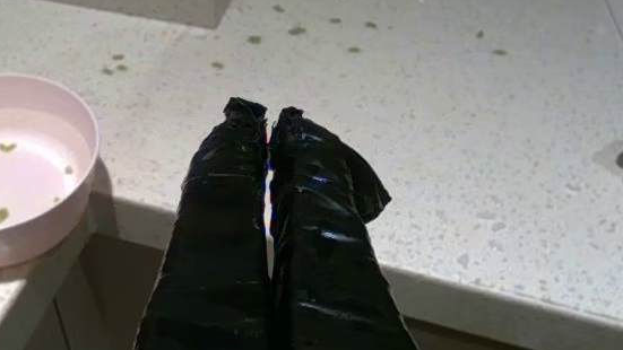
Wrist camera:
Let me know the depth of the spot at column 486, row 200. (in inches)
About 17.5in from the camera.
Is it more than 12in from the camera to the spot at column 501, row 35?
Yes
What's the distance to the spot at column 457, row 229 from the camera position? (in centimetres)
Roughly 42.7cm.
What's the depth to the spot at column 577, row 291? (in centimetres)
I'd say 40.4cm.
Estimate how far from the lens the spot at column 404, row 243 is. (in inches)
Roughly 16.4in from the viewpoint.
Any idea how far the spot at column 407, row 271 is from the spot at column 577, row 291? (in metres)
They're about 0.085m apart.
